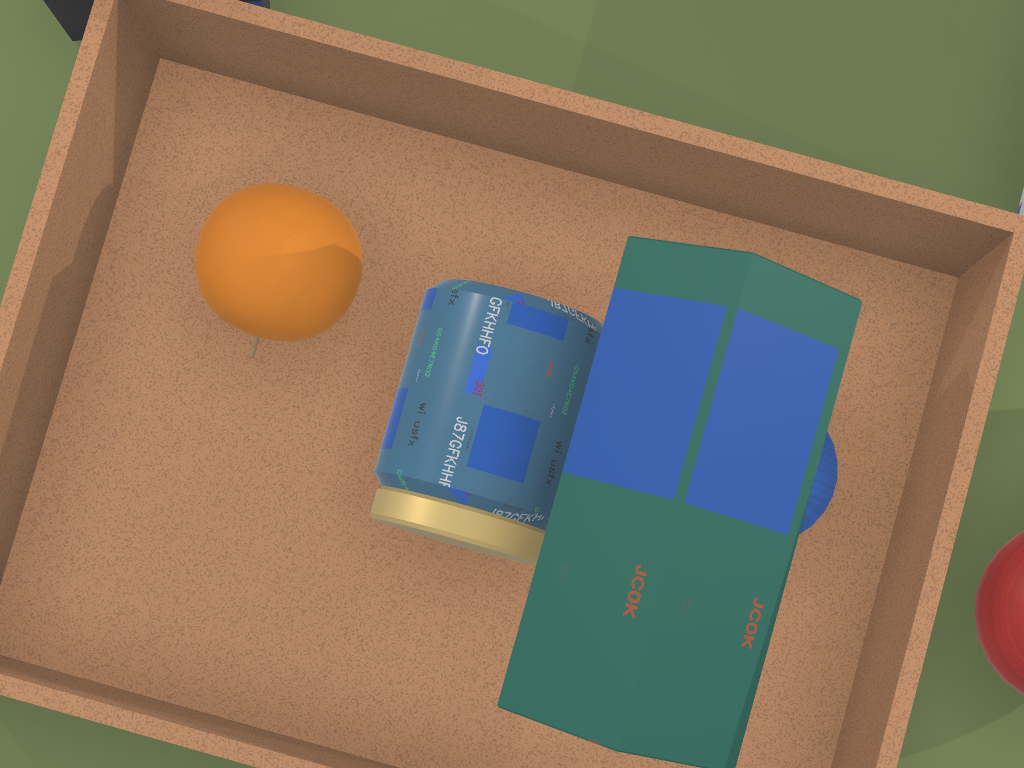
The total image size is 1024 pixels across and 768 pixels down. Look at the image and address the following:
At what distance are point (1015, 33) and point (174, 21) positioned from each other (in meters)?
0.391

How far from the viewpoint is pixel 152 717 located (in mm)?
924

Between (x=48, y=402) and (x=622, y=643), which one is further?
(x=48, y=402)

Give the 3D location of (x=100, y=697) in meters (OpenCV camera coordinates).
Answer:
(-0.170, 0.129, 0.951)

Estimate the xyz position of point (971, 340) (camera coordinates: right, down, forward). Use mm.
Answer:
(195, -18, 978)

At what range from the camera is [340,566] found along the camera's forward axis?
1047mm

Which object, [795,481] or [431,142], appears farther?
[431,142]

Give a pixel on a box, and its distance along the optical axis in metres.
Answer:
(680, 502), 0.905 metres

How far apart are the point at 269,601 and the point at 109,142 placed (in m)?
0.218

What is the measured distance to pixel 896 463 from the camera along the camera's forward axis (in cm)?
105.4

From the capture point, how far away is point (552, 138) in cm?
101.2

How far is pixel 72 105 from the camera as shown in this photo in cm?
95.2

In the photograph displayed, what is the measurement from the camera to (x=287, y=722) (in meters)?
1.039

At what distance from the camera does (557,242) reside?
1.065 m

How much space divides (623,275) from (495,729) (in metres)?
0.223

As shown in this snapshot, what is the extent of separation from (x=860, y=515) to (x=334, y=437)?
243mm

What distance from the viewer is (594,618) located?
0.923 meters

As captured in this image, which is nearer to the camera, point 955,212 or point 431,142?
point 955,212
